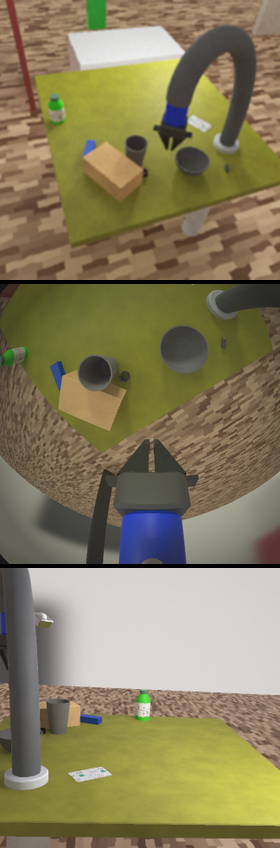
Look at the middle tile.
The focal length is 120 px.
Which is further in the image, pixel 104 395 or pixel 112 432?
pixel 112 432

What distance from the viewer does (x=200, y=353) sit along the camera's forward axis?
0.238m

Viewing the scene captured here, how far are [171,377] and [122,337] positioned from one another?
16.2cm

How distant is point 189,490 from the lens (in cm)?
186.4

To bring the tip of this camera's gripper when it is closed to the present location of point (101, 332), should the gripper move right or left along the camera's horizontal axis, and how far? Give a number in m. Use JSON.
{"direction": "left", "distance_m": 0.118}

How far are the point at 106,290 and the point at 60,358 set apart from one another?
0.736 feet

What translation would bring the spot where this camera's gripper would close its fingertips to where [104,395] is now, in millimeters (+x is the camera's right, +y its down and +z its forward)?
(-97, -89, 97)

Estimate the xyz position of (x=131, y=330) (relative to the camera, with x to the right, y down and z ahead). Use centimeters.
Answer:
(-2.6, -22.5, 24.2)

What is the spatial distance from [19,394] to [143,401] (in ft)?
5.386

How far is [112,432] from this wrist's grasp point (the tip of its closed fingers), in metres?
0.264

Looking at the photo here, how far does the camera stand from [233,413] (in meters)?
1.002

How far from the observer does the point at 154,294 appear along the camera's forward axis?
18.3 cm

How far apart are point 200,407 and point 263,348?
820mm

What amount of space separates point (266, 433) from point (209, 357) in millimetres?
1844

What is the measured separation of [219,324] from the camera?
20.4 cm

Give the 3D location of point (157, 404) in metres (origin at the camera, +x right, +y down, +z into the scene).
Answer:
(0.049, -0.056, 0.349)

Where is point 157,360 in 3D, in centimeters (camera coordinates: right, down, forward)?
(4.0, -15.8, 28.2)

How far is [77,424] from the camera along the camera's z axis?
0.403 meters

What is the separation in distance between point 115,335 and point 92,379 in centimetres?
12.6

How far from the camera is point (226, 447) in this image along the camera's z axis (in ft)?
4.146

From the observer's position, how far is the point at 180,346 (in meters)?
0.253

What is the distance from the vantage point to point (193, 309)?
0.639ft

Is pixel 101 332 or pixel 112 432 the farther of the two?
pixel 112 432
